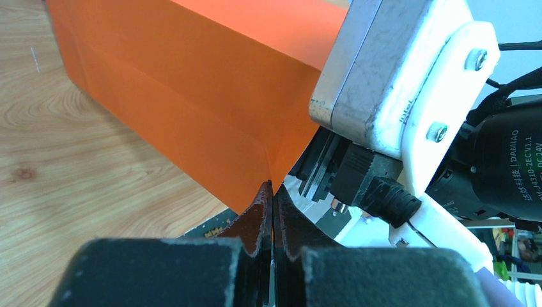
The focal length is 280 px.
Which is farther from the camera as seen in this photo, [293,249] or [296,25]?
[296,25]

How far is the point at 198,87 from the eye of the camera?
146 mm

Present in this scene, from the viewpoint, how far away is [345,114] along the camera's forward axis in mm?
69

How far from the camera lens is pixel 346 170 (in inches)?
3.00

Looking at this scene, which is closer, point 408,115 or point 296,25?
point 408,115

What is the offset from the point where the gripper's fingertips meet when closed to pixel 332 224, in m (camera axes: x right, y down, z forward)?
(0.106, 0.109, 0.362)

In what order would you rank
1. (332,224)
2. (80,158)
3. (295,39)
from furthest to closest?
(332,224) → (80,158) → (295,39)

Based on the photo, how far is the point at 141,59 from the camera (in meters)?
0.174

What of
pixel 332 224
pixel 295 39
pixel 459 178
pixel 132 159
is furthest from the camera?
pixel 332 224

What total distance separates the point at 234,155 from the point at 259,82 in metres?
0.043

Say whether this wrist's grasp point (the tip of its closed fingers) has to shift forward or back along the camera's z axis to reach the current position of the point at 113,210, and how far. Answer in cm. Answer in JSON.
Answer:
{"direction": "forward", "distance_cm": 12.2}

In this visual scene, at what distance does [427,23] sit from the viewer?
0.059 m

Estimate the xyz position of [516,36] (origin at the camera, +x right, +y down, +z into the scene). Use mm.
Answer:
(522, -261, 594)

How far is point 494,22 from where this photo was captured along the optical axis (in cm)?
60.8

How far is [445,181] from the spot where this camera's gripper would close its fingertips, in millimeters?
95

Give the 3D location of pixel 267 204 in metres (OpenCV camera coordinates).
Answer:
(-0.003, 0.019, 0.109)

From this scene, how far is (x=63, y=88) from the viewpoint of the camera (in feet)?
0.851

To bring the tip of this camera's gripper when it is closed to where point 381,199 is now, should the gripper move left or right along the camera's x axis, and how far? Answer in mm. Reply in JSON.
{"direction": "right", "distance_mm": 30}

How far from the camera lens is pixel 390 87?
61 millimetres

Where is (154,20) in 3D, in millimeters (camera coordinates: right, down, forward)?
(-68, -76, 153)

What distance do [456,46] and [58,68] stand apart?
321 mm

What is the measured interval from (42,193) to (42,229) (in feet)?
0.100

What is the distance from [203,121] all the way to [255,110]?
0.130 ft

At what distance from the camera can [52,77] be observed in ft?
0.836

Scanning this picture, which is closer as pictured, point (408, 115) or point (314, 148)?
point (408, 115)

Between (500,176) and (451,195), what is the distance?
0.037 meters

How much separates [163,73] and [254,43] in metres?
0.076
